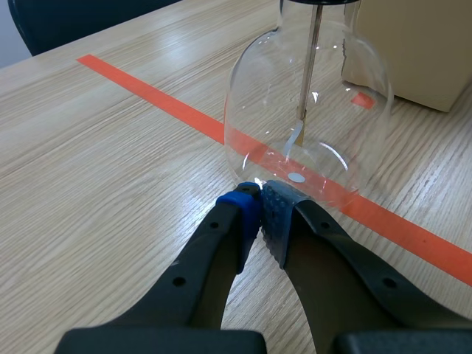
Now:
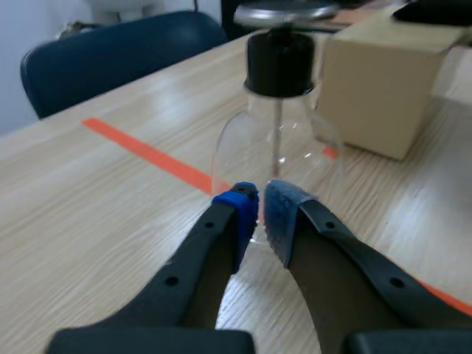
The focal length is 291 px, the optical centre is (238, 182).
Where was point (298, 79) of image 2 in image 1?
out of view
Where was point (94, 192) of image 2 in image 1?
[91, 135]
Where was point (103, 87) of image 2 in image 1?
[103, 23]
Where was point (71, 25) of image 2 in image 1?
out of view
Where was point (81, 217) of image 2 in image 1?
[76, 162]
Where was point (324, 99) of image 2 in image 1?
[360, 35]
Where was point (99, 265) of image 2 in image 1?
[94, 216]
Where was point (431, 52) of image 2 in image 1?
out of view
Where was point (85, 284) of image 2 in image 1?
[79, 235]
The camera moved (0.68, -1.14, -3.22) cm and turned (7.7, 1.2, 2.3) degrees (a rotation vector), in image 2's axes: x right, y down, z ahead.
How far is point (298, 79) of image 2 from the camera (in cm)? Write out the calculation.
Same point in image 1: out of view, so can't triangulate
Depth by eye ≈ 14.9 cm
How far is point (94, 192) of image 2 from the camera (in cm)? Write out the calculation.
Same point in image 1: (91, 135)
Lens distortion: small
Without the rotation = (91, 135) rotated by (-7.7, -1.2, -2.3) degrees = (84, 180)
Shift in y = 180 - 192 = -12 px
Pixels from centre = 180 - 182 = -2 px
Depth = (focal length × move down - pixels from centre × move ahead) / shift = (291 × (-1.14) - (-2) × (-3.22)) / (-12) = (-331.74 - 6.44) / (-12) = -338.18 / (-12) = 28.2 cm
